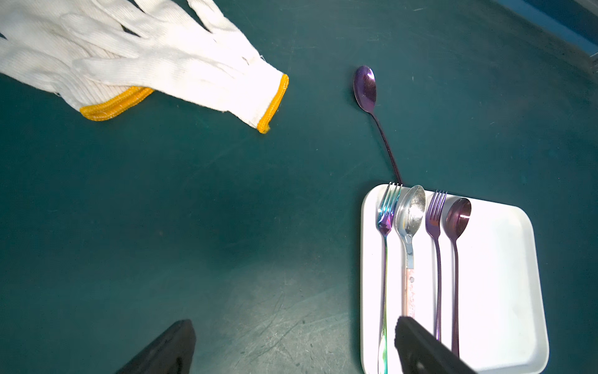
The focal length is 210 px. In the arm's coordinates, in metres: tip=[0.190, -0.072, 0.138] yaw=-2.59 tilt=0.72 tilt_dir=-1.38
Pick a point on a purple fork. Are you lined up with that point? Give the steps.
Purple fork: at (435, 213)
Spot straight below the gripper: (260, 272)
Error right in the image: about 0.231 m
Error up in the image: about 0.062 m
Image right, in the arm's axes = (cos(yaw), sin(yaw)) = (cos(-2.59), sin(-2.59)) = (-0.852, -0.524)
Image up, in the arm's axes = (-sin(yaw), cos(yaw)) = (0.524, -0.852)
Move = error right * image right + error up * image up = 0.231 * (-0.852, -0.524) + 0.062 * (0.524, -0.852) = (-0.164, -0.174) m
Goal = tip + move = (0.190, -0.072) + (-0.164, -0.174) = (0.026, -0.246) m
Distance to move = sqrt((-0.164)^2 + (-0.174)^2) = 0.239 m
Lined up (within 0.02 m)? 0.239 >= 0.02, so no
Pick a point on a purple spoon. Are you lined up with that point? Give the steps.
Purple spoon: at (456, 217)
Spot straight below the gripper: (260, 272)
Error right in the image: about 0.255 m
Error up in the image: about 0.058 m
Image right, in the arm's axes = (cos(yaw), sin(yaw)) = (cos(-2.59), sin(-2.59)) = (-0.852, -0.524)
Image up, in the arm's axes = (-sin(yaw), cos(yaw)) = (0.524, -0.852)
Move = error right * image right + error up * image up = 0.255 * (-0.852, -0.524) + 0.058 * (0.524, -0.852) = (-0.187, -0.183) m
Goal = tip + move = (0.190, -0.072) + (-0.187, -0.183) = (0.003, -0.255) m
Distance to move = sqrt((-0.187)^2 + (-0.183)^2) = 0.262 m
Lined up (within 0.02 m)? 0.262 >= 0.02, so no
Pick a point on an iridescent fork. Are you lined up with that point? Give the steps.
Iridescent fork: at (385, 220)
Spot straight below the gripper: (260, 272)
Error right in the image: about 0.148 m
Error up in the image: about 0.052 m
Image right, in the arm's axes = (cos(yaw), sin(yaw)) = (cos(-2.59), sin(-2.59)) = (-0.852, -0.524)
Image up, in the arm's axes = (-sin(yaw), cos(yaw)) = (0.524, -0.852)
Move = error right * image right + error up * image up = 0.148 * (-0.852, -0.524) + 0.052 * (0.524, -0.852) = (-0.099, -0.122) m
Goal = tip + move = (0.190, -0.072) + (-0.099, -0.122) = (0.091, -0.194) m
Distance to move = sqrt((-0.099)^2 + (-0.122)^2) = 0.157 m
Lined up (within 0.02 m)? 0.157 >= 0.02, so no
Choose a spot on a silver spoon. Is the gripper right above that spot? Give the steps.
Silver spoon: at (410, 213)
Spot straight below the gripper: (260, 272)
Error right in the image: about 0.176 m
Error up in the image: about 0.059 m
Image right, in the arm's axes = (cos(yaw), sin(yaw)) = (cos(-2.59), sin(-2.59)) = (-0.852, -0.524)
Image up, in the arm's axes = (-sin(yaw), cos(yaw)) = (0.524, -0.852)
Move = error right * image right + error up * image up = 0.176 * (-0.852, -0.524) + 0.059 * (0.524, -0.852) = (-0.119, -0.142) m
Goal = tip + move = (0.190, -0.072) + (-0.119, -0.142) = (0.071, -0.214) m
Distance to move = sqrt((-0.119)^2 + (-0.142)^2) = 0.185 m
Lined up (within 0.02 m)? 0.185 >= 0.02, so no
